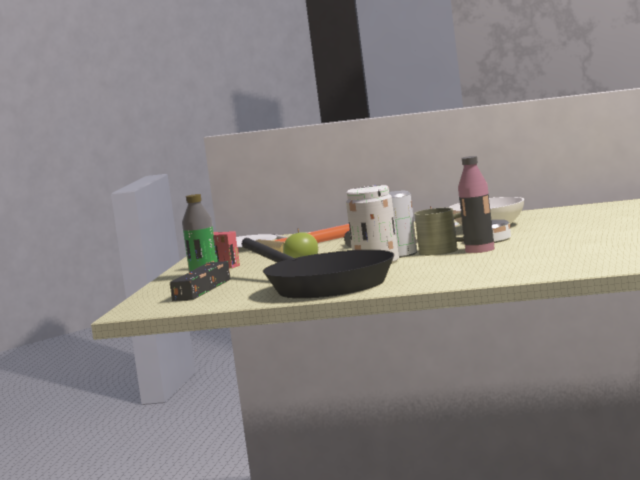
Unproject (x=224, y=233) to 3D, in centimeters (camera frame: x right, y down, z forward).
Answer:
(-19.0, -1.3, 368.5)

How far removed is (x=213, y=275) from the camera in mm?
3471

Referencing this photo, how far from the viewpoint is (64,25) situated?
7.23 meters

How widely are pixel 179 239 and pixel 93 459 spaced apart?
2.45 m

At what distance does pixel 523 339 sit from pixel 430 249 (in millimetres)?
708

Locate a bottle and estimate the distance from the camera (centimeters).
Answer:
(475, 208), 347.5 centimeters

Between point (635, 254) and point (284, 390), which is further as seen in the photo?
point (284, 390)

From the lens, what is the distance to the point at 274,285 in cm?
328.7

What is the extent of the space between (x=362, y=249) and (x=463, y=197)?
0.22 meters

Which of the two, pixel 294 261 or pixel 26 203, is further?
pixel 26 203

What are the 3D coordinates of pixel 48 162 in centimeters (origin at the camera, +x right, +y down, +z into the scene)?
(-105.6, -30.1, 719.4)

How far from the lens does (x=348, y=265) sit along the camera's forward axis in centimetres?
342.0

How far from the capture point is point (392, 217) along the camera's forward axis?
3.49 metres

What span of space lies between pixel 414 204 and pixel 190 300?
3.000ft

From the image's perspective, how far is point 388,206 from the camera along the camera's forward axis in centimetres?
347.7

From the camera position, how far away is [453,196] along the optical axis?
413.2cm

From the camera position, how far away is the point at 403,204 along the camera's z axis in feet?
11.60

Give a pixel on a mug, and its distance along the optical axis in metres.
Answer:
(436, 231), 3.519 metres

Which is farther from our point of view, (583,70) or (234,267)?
(583,70)
